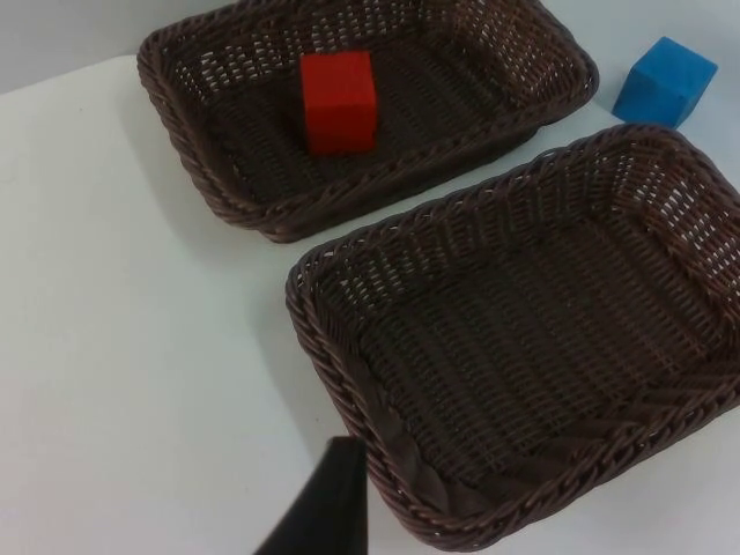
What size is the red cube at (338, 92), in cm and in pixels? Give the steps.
True span ≈ 6.8 cm
Endpoints: (336, 53), (343, 153)
Apparent span = √((343 − 336)² + (153 − 53)²) = 100 px
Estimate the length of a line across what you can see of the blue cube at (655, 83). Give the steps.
True span ≈ 5.7 cm
Endpoints: (631, 69), (694, 107)
Apparent span = √((694 − 631)² + (107 − 69)²) = 74 px
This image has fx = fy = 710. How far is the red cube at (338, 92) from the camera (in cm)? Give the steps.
Depth = focal length × true span / apparent span = 710 × 6.8 / 100 = 48.3 cm
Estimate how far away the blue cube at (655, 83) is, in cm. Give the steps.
Depth = focal length × true span / apparent span = 710 × 5.7 / 74 = 54.7 cm
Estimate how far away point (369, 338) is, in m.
0.455
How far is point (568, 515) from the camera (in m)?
0.416
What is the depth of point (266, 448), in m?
0.431
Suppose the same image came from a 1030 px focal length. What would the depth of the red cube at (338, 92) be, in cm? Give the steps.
Depth = focal length × true span / apparent span = 1030 × 6.8 / 100 = 70.0 cm
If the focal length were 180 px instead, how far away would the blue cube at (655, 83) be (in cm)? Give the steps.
Depth = focal length × true span / apparent span = 180 × 5.7 / 74 = 13.9 cm
